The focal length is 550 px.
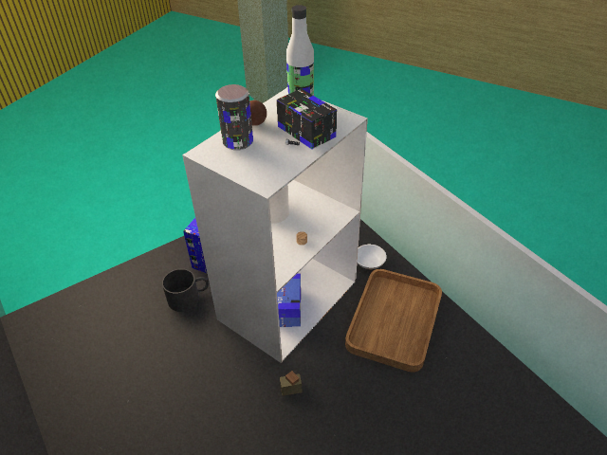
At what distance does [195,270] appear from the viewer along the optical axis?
66.14 inches

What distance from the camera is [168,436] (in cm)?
130.1

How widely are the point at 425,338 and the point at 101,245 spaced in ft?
6.160

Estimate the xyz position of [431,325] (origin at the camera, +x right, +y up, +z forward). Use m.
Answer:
(0.347, -0.266, 1.478)

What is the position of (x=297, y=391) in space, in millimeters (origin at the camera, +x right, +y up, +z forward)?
(-15, -412, 1370)

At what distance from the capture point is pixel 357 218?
1.455m

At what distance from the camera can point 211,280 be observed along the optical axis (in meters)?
1.418

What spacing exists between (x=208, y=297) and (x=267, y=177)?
0.632 metres

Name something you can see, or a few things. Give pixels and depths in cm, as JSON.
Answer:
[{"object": "ball", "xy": [257, 113], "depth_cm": 118.6}, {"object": "mug", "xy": [179, 284], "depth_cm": 161.6}, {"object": "block", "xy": [289, 388], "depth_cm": 135.1}, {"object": "box", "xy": [306, 118], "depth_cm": 111.6}]

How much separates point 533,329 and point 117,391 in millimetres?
1160

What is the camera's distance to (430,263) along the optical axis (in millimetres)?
1883

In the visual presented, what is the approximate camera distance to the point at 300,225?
1.400 meters

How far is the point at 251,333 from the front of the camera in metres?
1.447

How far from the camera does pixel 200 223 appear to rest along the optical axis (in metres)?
1.274

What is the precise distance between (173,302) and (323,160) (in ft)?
1.918

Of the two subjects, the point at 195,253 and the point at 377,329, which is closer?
the point at 377,329

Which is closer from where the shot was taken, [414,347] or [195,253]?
[414,347]

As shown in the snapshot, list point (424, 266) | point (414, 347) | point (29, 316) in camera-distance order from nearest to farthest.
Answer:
1. point (414, 347)
2. point (29, 316)
3. point (424, 266)
